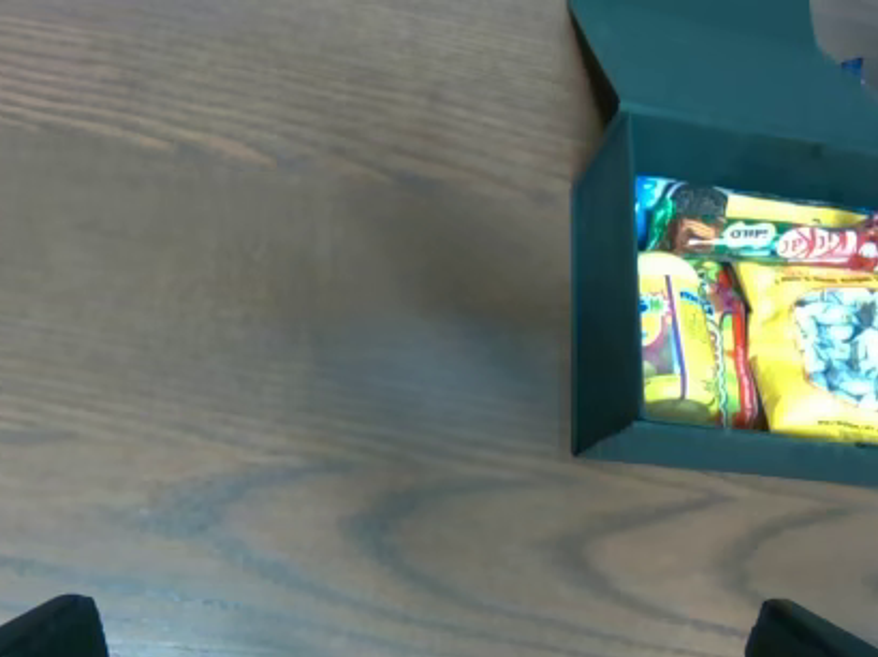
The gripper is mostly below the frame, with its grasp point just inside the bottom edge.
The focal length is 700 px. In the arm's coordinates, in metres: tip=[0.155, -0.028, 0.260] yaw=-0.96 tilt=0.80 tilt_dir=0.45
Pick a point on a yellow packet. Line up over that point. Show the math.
Yellow packet: at (831, 320)
Where the gripper would land: (327, 628)
Gap right in the picture ≈ 0.264 m
Gap up in the picture ≈ 0.161 m
Picture right, in the arm's axes = (cos(yaw), sin(yaw)) = (cos(-0.96), sin(-0.96)) = (0.574, -0.819)
Picture up, in the arm's axes = (-sin(yaw), cos(yaw)) = (0.819, 0.574)
Move = gap right × picture right + gap up × picture up = 0.264 × (0.574, -0.819) + 0.161 × (0.819, 0.574) = (0.283, -0.124) m
Target = tip + move = (0.155, -0.028) + (0.283, -0.124) = (0.438, -0.152) m
Length of the move = √(0.283² + (-0.124)²) = 0.309 m
Lined up before the move (within 0.02 m)? 0.309 ≥ 0.02, so no
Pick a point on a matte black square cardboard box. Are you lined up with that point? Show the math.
Matte black square cardboard box: at (745, 117)
Where the gripper would land: (327, 628)
Gap right in the picture ≈ 0.228 m
Gap up in the picture ≈ 0.285 m
Picture right, in the arm's axes = (cos(yaw), sin(yaw)) = (cos(-0.96), sin(-0.96)) = (0.574, -0.819)
Picture up, in the arm's axes = (-sin(yaw), cos(yaw)) = (0.819, 0.574)
Move = gap right × picture right + gap up × picture up = 0.228 × (0.574, -0.819) + 0.285 × (0.819, 0.574) = (0.364, -0.023) m
Target = tip + move = (0.155, -0.028) + (0.364, -0.023) = (0.519, -0.051) m
Length of the move = √(0.364² + (-0.023)²) = 0.365 m
Lined up (within 0.02 m)? 0.365 ≥ 0.02, so no
